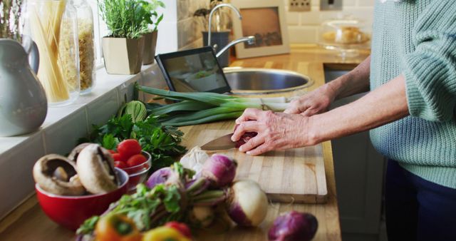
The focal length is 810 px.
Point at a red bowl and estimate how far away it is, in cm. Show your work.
Position in the image: (79, 204)
Edges: (44, 212), (126, 192)
Span in the image = √((126 − 44)² + (212 − 192)²) = 84 px
Physical span ≈ 15.0 cm
Distance = focal length × physical span / span in the image = 810 × 15.0 / 84 = 144.6 cm
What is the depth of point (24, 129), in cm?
159.5
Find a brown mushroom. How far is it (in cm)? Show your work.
Position in the image: (58, 175)
Edges: (35, 162), (84, 192)
Span in the image = √((84 − 35)² + (192 − 162)²) = 57 px
Physical span ≈ 10.1 cm
Distance = focal length × physical span / span in the image = 810 × 10.1 / 57 = 143.5 cm
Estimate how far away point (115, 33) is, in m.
2.131
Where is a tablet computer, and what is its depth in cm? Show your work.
Position in the image: (193, 70)
Edges: (157, 62), (226, 79)
Span in the image = √((226 − 157)² + (79 − 62)²) = 71 px
Physical span ≈ 20.4 cm
Distance = focal length × physical span / span in the image = 810 × 20.4 / 71 = 232.7 cm
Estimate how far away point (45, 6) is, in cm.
173.5
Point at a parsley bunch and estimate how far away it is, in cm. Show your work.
Position in the image: (144, 135)
Edges: (93, 127), (186, 150)
Span in the image = √((186 − 93)² + (150 − 127)²) = 96 px
Physical span ≈ 21.1 cm
Distance = focal length × physical span / span in the image = 810 × 21.1 / 96 = 178.0 cm
